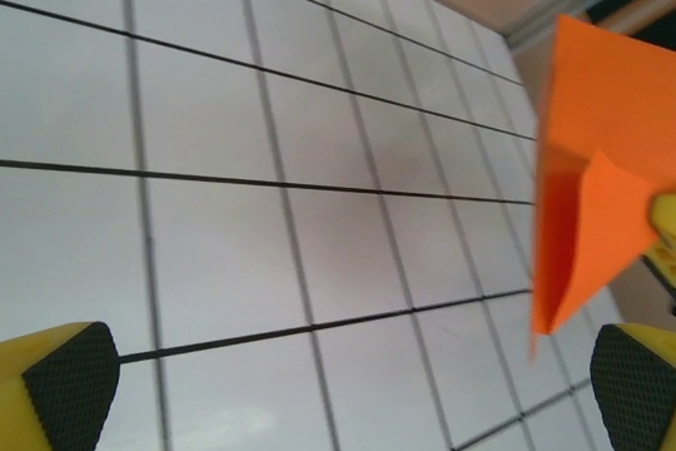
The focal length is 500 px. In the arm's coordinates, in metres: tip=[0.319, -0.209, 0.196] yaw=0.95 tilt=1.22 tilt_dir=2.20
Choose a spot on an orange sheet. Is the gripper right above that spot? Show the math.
Orange sheet: at (629, 115)
Going straight down, the gripper lands at: (64, 444)
Gap right in the image ≈ 0.178 m
Gap up in the image ≈ 0.151 m
Image right, in the arm's axes = (cos(yaw), sin(yaw)) = (cos(0.95), sin(0.95)) = (0.582, 0.813)
Image up, in the arm's axes = (-sin(yaw), cos(yaw)) = (-0.813, 0.582)
Move = gap right × image right + gap up × image up = 0.178 × (0.582, 0.813) + 0.151 × (-0.813, 0.582) = (-0.019, 0.233) m
Goal = tip + move = (0.319, -0.209) + (-0.019, 0.233) = (0.300, 0.024) m
Length of the move = √((-0.019)² + 0.233²) = 0.234 m
Lined up (within 0.02 m)? 0.234 ≥ 0.02, so no
